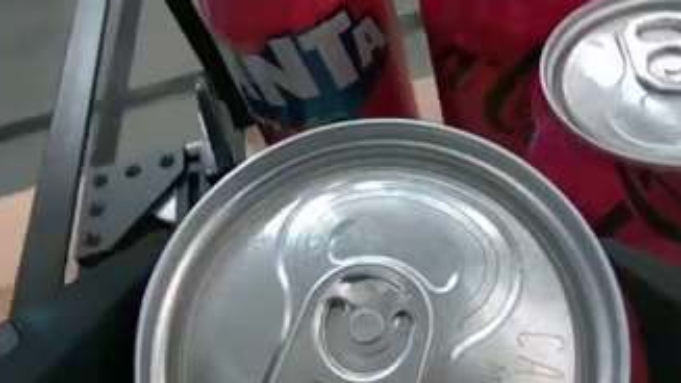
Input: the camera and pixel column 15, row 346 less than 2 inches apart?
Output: No
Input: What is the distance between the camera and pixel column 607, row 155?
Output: Roughly 5.2 inches from the viewpoint.
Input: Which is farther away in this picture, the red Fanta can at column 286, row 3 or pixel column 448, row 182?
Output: The red Fanta can at column 286, row 3 lies farther out.
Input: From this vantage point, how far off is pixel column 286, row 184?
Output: 3.5 inches from the camera.
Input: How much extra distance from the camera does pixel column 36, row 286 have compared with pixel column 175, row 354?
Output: About 2.0 inches.
